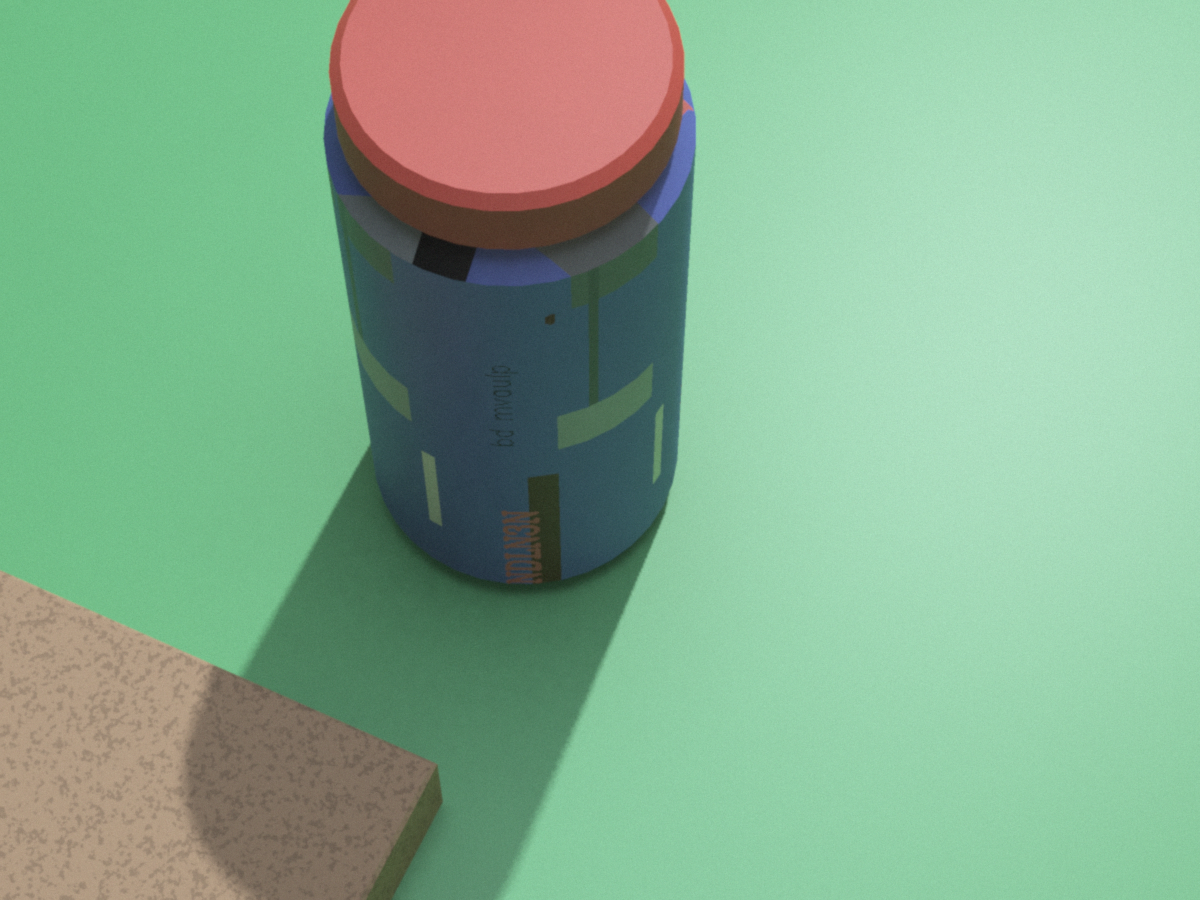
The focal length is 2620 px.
[request] How far apart are the jar located at <516, 269> and the spot at pixel <535, 462> in real space, point to point? (Unit: cm)
[reply] The direct distance between the jar located at <516, 269> and the spot at pixel <535, 462> works out to 6.3 cm.
[request] Need to know the nearer one: the jar located at <516, 269> or the spot at pixel <356, 757>.
[reply] Weighing the jar located at <516, 269> against the spot at pixel <356, 757> for camera distance, the nearer is the jar located at <516, 269>.
[request] how much deeper in the frame is the spot at pixel <535, 462> than the spot at pixel <364, 139>
(Unit: cm)
[reply] From the viewpoint, the spot at pixel <535, 462> is farther than the spot at pixel <364, 139> by approximately 6.3 cm.
[request] Is the spot at pixel <414, 574> or is the spot at pixel <533, 216> the farther one from the camera?
[reply] Seen from the camera, of the spot at pixel <414, 574> and the spot at pixel <533, 216> the further one is the spot at pixel <414, 574>.
[request] how far away is the spot at pixel <533, 216> from the spot at pixel <604, 3>
(Unit: cm)
[reply] Going straight from the spot at pixel <604, 3> to the spot at pixel <533, 216> covers 4.0 cm.
